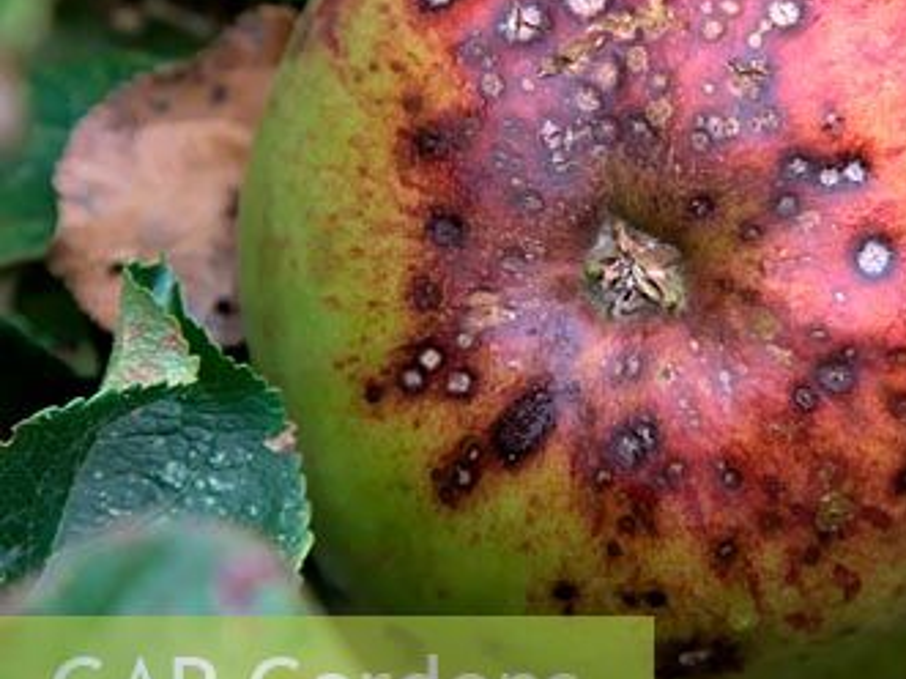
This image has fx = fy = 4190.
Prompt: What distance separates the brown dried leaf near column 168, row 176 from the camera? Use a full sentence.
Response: The brown dried leaf near column 168, row 176 is at a depth of 392 mm.

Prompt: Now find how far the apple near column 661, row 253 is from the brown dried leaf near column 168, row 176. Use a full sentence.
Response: Measured in 3D, the distance from the brown dried leaf near column 168, row 176 to the apple near column 661, row 253 is 58 mm.

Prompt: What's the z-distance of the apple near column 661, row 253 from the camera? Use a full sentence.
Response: The apple near column 661, row 253 has a depth from the camera of 359 mm.

